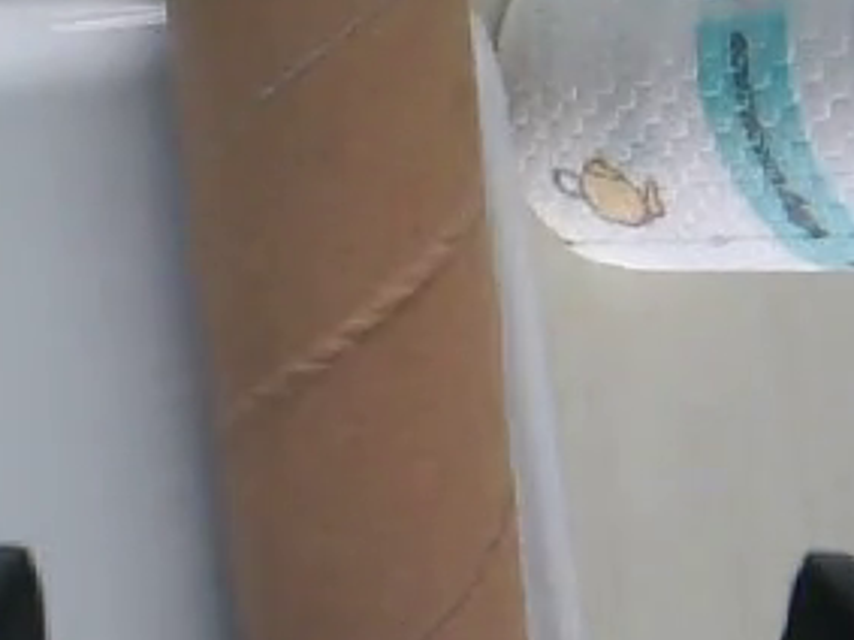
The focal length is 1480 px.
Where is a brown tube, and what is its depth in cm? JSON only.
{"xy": [321, 13], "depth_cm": 22.6}
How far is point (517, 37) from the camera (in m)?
0.308
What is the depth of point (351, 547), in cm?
23.7
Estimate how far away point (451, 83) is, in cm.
23.8
